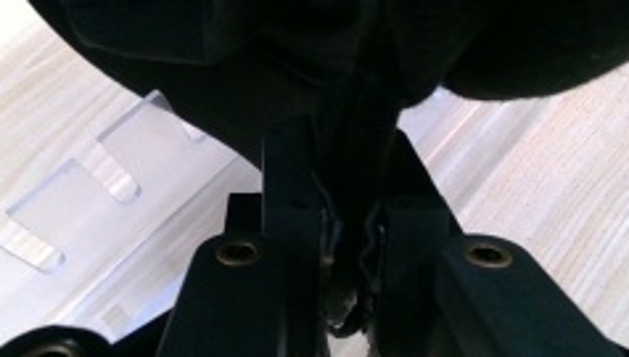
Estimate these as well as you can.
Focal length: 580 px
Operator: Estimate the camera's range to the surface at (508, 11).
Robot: 62 mm.
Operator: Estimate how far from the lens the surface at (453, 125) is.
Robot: 271 mm.
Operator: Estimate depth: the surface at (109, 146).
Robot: 202 mm.
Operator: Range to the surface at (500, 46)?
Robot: 66 mm.
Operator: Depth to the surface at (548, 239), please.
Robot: 238 mm.
